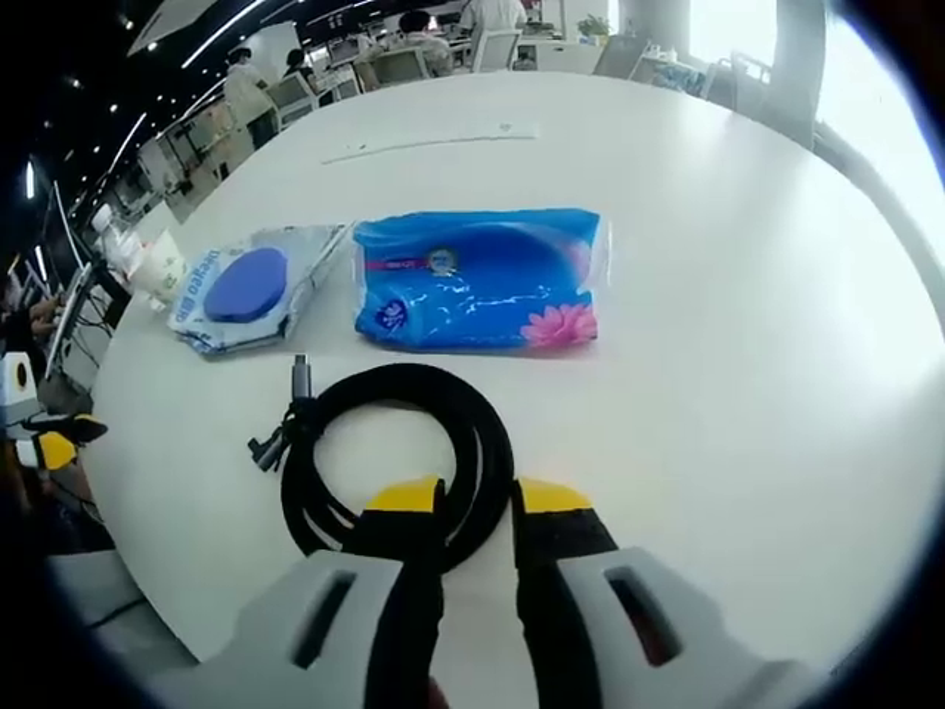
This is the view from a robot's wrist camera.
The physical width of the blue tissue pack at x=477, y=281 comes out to 7.5 centimetres.
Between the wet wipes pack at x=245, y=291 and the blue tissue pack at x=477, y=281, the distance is 19.3 centimetres.
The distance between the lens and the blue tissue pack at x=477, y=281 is 16.4 centimetres.
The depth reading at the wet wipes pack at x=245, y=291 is 20.0 centimetres.
